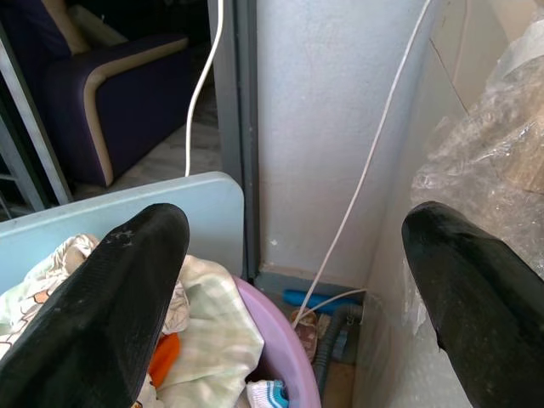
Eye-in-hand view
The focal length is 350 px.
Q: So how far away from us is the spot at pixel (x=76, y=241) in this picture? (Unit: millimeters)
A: 345 mm.
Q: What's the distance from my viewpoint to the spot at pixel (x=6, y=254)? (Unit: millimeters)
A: 370 mm.
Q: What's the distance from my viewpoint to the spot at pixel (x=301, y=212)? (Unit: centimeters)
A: 99.1 cm.
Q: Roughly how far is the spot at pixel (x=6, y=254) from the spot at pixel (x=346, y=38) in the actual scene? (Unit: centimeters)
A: 68.7 cm.
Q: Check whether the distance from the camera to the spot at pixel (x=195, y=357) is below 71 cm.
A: Yes.
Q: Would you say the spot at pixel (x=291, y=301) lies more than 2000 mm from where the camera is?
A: No.
